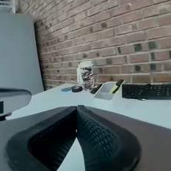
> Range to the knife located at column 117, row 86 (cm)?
It's roughly 42.8 centimetres from the lens.
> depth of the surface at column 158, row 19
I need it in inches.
I'd estimate 17.1 inches.
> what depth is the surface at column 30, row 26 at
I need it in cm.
Somewhere near 93.8 centimetres.
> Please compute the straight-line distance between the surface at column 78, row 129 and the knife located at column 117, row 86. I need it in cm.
My estimate is 34.1 centimetres.
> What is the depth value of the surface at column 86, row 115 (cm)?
10.0 centimetres from the camera.
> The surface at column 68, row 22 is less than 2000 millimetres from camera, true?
Yes
